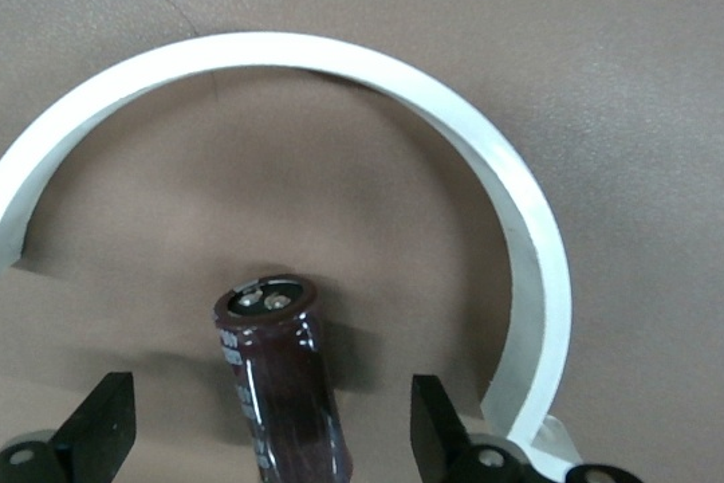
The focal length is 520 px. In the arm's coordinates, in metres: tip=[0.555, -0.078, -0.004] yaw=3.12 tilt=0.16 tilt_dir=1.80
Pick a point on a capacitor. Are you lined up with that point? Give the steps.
Capacitor: pixel (284, 389)
Where the gripper would land: (272, 407)
Offset right in the picture ≈ 0.005 m
Offset up in the picture ≈ 0.021 m
Picture right, in the arm's axes = (cos(yaw), sin(yaw)) = (cos(3.12), sin(3.12)) = (-1.000, 0.022)
Picture up, in the arm's axes = (-sin(yaw), cos(yaw)) = (-0.022, -1.000)
Move = offset right × picture right + offset up × picture up = 0.005 × (-1.000, 0.022) + 0.021 × (-0.022, -1.000) = (-0.005, -0.021) m
Target = tip + move = (0.555, -0.078) + (-0.005, -0.021) = (0.550, -0.099) m
Length of the move = √((-0.005)² + (-0.021)²) = 0.022 m
Lined up (within 0.02 m)? 0.022 ≥ 0.02, so no
